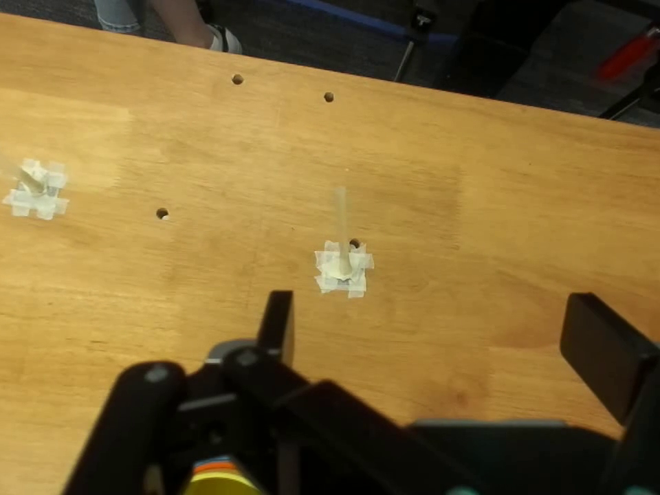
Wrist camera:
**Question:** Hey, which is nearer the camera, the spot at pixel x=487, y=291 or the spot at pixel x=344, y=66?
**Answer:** spot at pixel x=487, y=291

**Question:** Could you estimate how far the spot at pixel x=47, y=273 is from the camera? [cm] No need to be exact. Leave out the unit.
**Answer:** 40

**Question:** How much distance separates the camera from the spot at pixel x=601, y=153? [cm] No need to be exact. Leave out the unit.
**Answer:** 45

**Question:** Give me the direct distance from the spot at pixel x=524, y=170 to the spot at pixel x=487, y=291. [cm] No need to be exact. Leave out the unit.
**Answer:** 11

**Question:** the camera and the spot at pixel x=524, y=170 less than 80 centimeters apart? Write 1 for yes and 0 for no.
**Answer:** 1

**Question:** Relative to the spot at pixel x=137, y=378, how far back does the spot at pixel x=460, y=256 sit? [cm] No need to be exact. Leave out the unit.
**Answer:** 32

